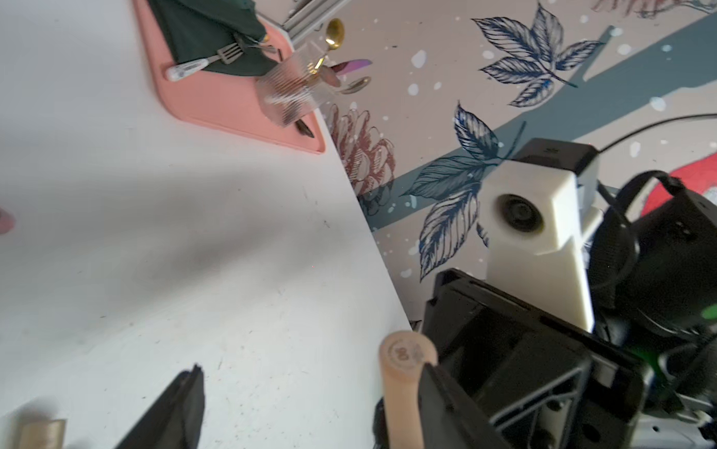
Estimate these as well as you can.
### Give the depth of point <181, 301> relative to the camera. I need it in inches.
About 11.8 in.

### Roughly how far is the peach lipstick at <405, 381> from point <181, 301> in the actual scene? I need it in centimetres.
About 25.0 cm.

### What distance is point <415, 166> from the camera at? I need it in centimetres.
About 80.1 cm.

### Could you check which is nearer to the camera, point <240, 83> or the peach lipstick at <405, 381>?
The peach lipstick at <405, 381>.

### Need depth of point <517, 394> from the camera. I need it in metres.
About 0.160 m.

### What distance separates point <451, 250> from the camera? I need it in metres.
About 0.809 m.

